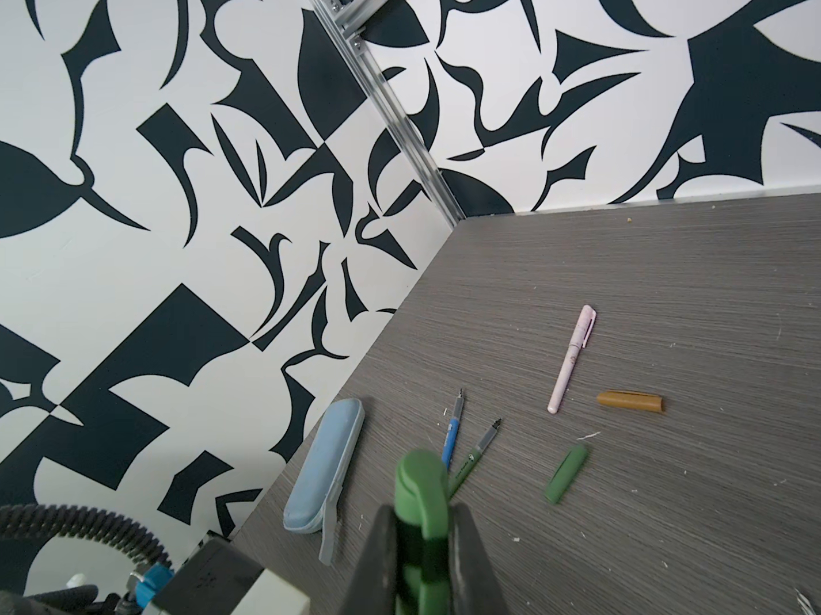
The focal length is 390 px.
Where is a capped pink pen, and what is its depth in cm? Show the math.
Position in the image: (571, 359)
Edge pixels: (552, 413), (591, 306)
Size in the image = √((591 - 552)² + (413 - 306)²) = 114 px
Actual size ≈ 13.6 cm
Depth = focal length · actual size / size in the image = 390 · 13.6 / 114 = 46.5 cm
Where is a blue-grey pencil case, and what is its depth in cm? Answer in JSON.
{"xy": [325, 473], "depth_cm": 52.1}
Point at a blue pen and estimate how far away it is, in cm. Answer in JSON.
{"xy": [451, 431], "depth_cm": 47.6}
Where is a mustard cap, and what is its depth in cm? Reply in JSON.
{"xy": [629, 401], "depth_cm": 37.5}
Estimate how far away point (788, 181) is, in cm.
45.6
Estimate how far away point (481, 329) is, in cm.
57.7
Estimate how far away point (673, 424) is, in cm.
34.9
